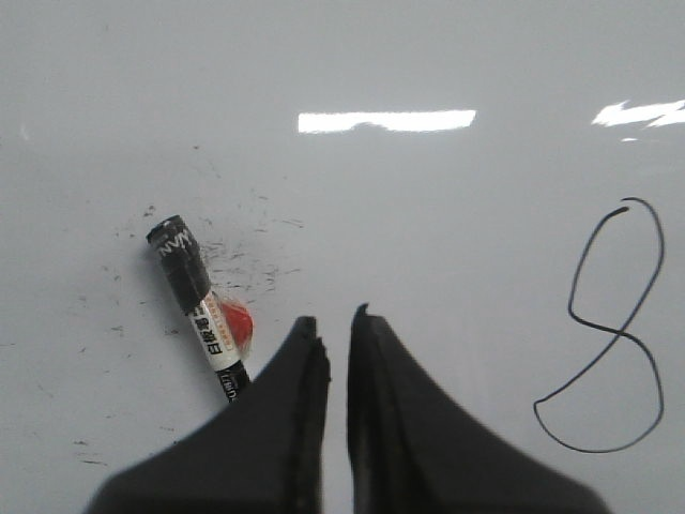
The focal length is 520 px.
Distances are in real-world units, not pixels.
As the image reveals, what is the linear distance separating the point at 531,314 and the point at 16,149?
0.299m

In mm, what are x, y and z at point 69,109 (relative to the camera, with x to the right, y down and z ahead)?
(-136, -61, 263)

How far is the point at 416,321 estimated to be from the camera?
0.314m

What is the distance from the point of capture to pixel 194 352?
294mm

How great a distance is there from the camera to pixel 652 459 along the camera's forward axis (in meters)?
0.354

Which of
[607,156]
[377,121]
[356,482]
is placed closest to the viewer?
[356,482]

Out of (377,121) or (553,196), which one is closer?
(377,121)

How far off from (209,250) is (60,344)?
0.301 feet

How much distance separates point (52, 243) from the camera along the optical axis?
0.892 ft

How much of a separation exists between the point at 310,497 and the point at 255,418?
0.015 metres

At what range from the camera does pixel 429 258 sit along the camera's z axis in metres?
0.308

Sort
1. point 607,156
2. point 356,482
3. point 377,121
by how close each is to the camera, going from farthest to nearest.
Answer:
point 607,156, point 377,121, point 356,482

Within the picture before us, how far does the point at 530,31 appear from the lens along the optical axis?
29.2cm

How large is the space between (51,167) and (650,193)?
1.102ft

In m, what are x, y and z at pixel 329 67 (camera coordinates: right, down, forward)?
(-0.008, -0.088, 0.279)

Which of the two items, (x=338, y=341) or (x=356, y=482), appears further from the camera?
(x=338, y=341)

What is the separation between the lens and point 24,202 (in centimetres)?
26.7

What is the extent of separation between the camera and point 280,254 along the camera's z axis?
293mm

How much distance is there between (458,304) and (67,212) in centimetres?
22.2

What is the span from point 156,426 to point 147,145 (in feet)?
0.513

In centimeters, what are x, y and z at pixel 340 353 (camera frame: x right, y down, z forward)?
(-0.1, 7.1, 31.0)

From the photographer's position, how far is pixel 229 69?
272 millimetres

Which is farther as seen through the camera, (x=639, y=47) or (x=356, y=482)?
(x=639, y=47)
